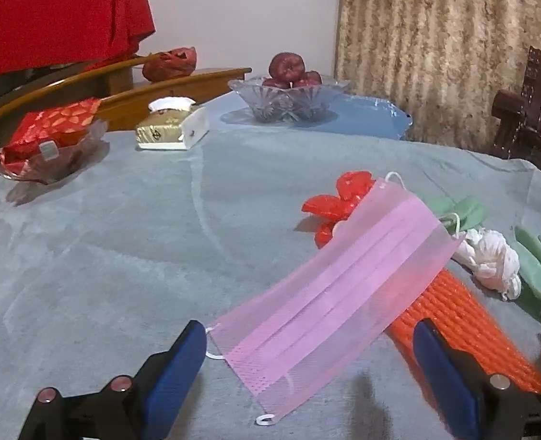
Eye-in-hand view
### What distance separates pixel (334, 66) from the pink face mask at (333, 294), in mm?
~2551 mm

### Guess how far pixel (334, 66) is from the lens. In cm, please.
~226.0 cm

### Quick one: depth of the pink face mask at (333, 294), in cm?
~16.6 cm

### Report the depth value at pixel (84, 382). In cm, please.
~14.1 cm

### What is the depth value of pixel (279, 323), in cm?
~16.3 cm

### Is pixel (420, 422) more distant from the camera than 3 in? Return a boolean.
true

